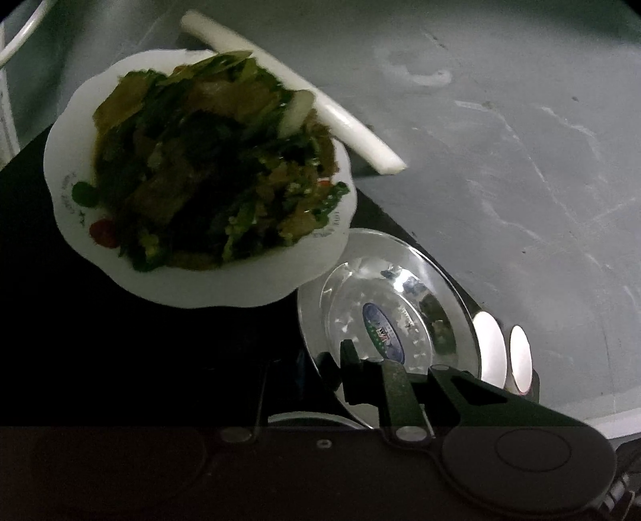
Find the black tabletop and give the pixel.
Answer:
(120,341)

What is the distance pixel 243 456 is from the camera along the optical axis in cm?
5.0

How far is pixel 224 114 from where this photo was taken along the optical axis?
0.116 m

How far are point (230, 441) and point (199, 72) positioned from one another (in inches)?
6.09

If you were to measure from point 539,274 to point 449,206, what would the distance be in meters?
0.138

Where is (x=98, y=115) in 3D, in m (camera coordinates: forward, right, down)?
(0.115, -0.128, -0.090)

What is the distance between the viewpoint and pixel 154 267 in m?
0.115

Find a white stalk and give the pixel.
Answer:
(345, 128)

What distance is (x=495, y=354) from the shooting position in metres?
0.269

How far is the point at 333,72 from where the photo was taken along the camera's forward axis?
18.9 centimetres

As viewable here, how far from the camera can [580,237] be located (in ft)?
0.693

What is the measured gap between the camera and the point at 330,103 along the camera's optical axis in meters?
0.195

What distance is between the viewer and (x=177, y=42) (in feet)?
0.610

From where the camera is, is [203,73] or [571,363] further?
[571,363]

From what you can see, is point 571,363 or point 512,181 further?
point 571,363

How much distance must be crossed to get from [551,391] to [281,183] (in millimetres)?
663

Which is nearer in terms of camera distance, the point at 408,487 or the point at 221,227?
the point at 408,487

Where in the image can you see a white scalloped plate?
[200,291]

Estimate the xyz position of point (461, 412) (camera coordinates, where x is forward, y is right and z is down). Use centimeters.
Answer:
(6.6, 3.6, 3.6)

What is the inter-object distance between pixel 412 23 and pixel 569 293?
32.8cm
